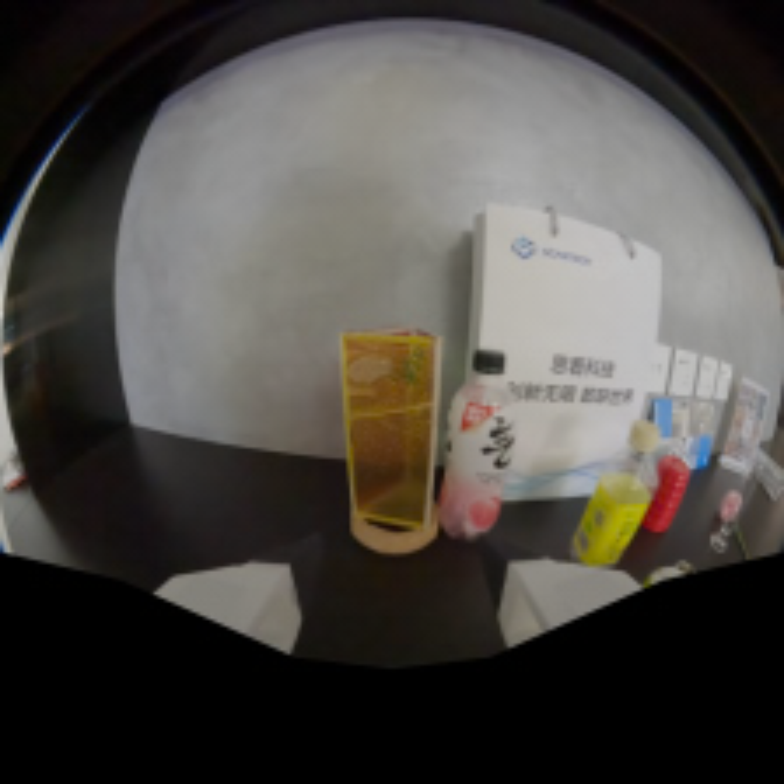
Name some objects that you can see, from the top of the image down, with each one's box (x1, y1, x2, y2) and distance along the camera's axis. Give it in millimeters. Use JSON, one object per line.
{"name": "white paper bag", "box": [469, 206, 662, 500], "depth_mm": 273}
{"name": "pink drink bottle", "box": [438, 350, 514, 539], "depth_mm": 260}
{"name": "yellow drink bottle", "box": [570, 420, 658, 567], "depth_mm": 204}
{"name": "round wooden stand", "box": [350, 508, 438, 556], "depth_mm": 306}

